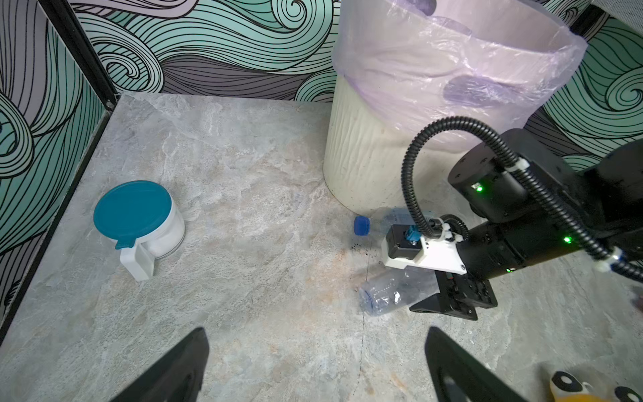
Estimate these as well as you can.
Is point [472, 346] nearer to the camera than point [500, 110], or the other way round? Point [500, 110].
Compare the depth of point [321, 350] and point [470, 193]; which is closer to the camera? Point [470, 193].
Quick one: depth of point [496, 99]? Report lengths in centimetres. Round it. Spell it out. Twenty-one centimetres.
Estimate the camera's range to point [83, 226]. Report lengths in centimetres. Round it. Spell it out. Thirty-five centimetres.
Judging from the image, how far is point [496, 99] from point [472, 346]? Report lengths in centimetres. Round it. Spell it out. Thirty-three centimetres.
